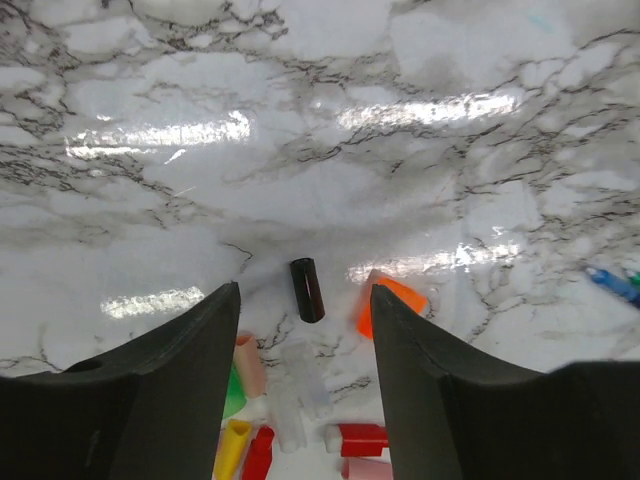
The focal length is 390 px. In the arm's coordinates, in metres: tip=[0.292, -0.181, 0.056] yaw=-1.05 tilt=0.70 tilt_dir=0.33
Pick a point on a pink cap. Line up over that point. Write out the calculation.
Pink cap: at (247, 362)
Spot straight below the gripper: (296, 268)
Offset right in the image ≈ -0.026 m
Offset up in the image ≈ -0.046 m
Image right, in the arm's axes = (cos(yaw), sin(yaw)) = (cos(-1.05), sin(-1.05)) = (0.498, -0.867)
Image up, in the arm's axes = (-sin(yaw), cos(yaw)) = (0.867, 0.498)
Move = offset right * image right + offset up * image up = -0.026 * (0.498, -0.867) + (-0.046) * (0.867, 0.498) = (-0.053, 0.000) m
Target = tip + move = (0.292, -0.181) + (-0.053, 0.000) = (0.239, -0.181) m
Length of the move = sqrt((-0.053)^2 + 0.000^2) = 0.053 m
Lined up to begin with (within 0.02 m)? 0.053 >= 0.02, so no
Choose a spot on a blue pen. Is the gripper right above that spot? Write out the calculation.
Blue pen: at (601, 277)
Spot straight below the gripper: (296, 268)
Offset right in the image ≈ 0.171 m
Offset up in the image ≈ -0.013 m
Image right, in the arm's axes = (cos(yaw), sin(yaw)) = (cos(-1.05), sin(-1.05)) = (0.498, -0.867)
Image up, in the arm's axes = (-sin(yaw), cos(yaw)) = (0.867, 0.498)
Move = offset right * image right + offset up * image up = 0.171 * (0.498, -0.867) + (-0.013) * (0.867, 0.498) = (0.074, -0.155) m
Target = tip + move = (0.292, -0.181) + (0.074, -0.155) = (0.366, -0.336) m
Length of the move = sqrt(0.074^2 + (-0.155)^2) = 0.172 m
Lined up (within 0.02 m)? 0.172 >= 0.02, so no
